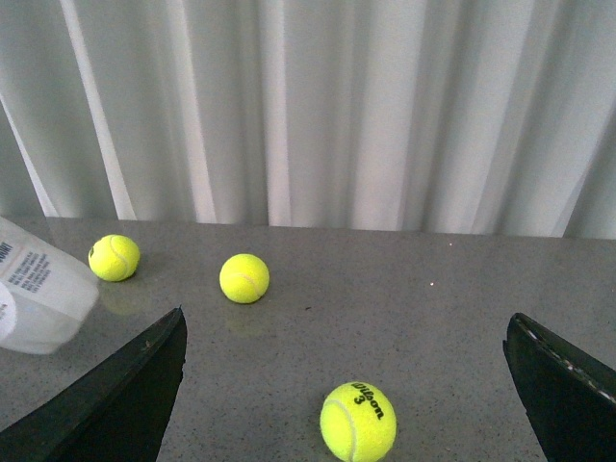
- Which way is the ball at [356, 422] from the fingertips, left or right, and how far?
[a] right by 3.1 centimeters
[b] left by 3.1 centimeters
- [a]
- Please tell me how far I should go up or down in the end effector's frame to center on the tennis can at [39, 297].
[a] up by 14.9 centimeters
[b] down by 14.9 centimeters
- [b]
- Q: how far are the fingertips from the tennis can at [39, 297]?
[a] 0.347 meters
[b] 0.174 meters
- [a]
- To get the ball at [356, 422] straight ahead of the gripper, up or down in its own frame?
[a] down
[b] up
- [a]
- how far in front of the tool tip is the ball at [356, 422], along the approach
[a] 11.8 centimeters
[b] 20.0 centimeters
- [a]
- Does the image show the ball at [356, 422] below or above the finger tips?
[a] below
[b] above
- [a]
